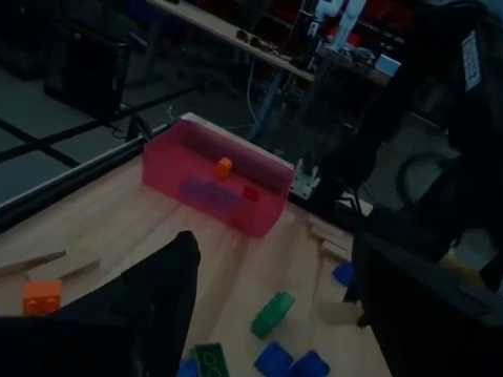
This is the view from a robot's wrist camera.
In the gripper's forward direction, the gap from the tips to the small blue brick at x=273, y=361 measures 19.5 centimeters.
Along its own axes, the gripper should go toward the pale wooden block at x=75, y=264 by 21.2 centimeters to the left and 15.6 centimeters down.
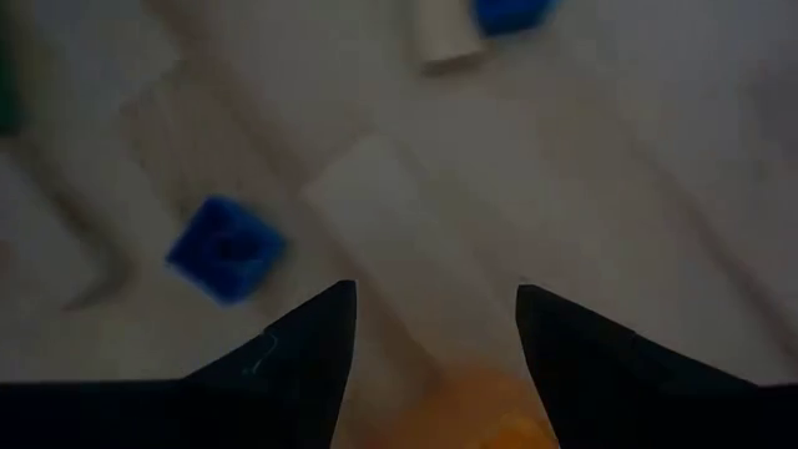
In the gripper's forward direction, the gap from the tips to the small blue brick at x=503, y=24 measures 9.4 centimeters.
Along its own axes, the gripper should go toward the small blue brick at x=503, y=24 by 3.2 centimeters to the right and 7.5 centimeters up.
